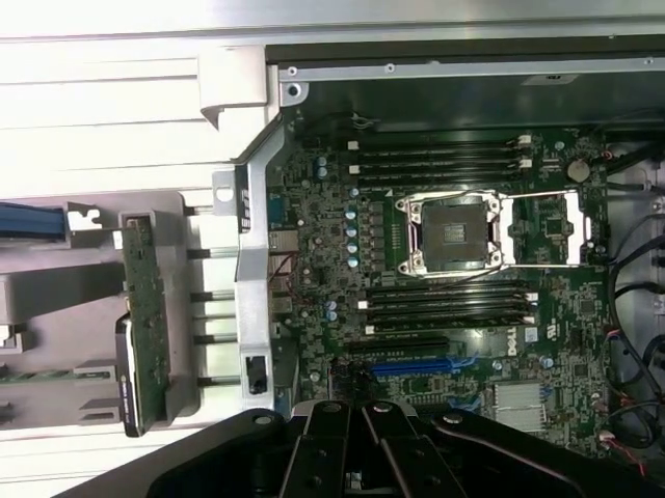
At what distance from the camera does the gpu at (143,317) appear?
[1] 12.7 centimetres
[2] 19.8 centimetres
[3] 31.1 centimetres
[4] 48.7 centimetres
3
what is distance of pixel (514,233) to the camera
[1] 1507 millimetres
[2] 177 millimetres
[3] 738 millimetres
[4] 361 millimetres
4
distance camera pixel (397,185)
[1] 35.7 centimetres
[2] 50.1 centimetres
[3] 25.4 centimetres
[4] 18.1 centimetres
1
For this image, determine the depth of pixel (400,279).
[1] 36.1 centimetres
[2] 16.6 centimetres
1
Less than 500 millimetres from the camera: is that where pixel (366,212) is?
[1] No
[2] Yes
2
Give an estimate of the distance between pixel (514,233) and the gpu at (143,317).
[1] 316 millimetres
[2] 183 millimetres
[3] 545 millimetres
1
